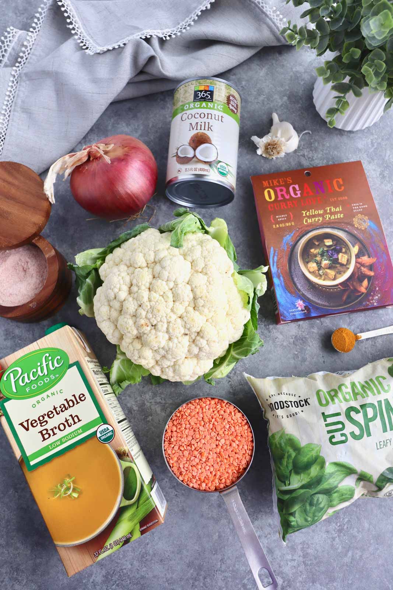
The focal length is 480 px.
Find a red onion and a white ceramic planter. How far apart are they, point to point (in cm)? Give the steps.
Red onion: at (108, 176), depth ≈ 44.5 cm
White ceramic planter: at (356, 110), depth ≈ 48.5 cm
Difference in the image plane ≈ 25.6 cm
Depth difference = 48.5 - 44.5 = 4.0 cm
Straight-line distance = √(difference in the image plane² + depth difference²) = √(25.6² + 4.0²) = 25.9 cm
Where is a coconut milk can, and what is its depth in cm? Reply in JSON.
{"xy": [204, 143], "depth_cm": 46.0}
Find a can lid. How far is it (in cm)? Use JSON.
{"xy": [200, 191], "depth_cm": 49.7}
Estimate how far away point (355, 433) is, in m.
0.44
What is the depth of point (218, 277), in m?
0.41
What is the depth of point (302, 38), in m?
0.40
